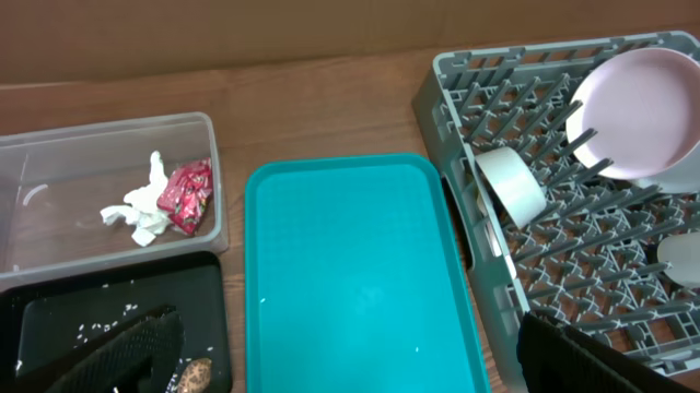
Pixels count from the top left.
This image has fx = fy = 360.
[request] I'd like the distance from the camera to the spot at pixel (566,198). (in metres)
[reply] 0.570 metres
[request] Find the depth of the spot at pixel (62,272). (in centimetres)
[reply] 41.6 centimetres
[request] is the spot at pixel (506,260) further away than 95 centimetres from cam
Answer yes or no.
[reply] no
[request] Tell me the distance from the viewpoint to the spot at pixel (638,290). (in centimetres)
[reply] 52.3 centimetres
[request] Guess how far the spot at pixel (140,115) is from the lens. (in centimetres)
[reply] 58.7 centimetres
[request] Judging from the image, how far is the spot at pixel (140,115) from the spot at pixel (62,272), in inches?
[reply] 11.2 inches
